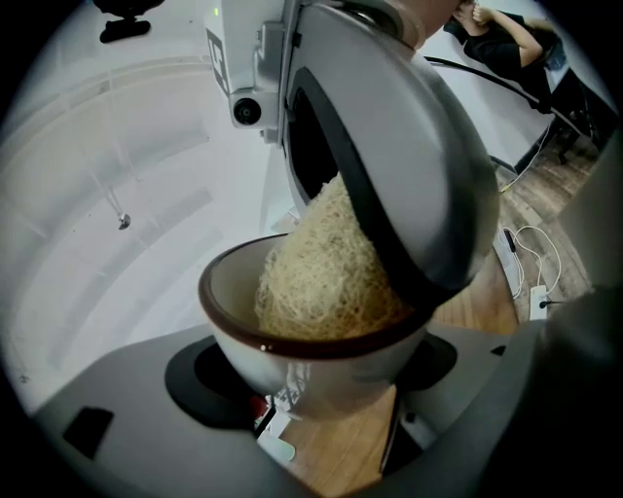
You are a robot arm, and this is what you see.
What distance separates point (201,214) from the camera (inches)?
approximately 113.6 inches

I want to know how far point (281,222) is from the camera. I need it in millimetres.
approximately 4171 millimetres

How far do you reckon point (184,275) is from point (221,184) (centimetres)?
approximately 257.5 centimetres

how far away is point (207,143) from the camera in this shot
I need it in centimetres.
approximately 186.5 centimetres

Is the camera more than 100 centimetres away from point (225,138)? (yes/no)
yes

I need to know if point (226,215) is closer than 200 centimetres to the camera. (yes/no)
no

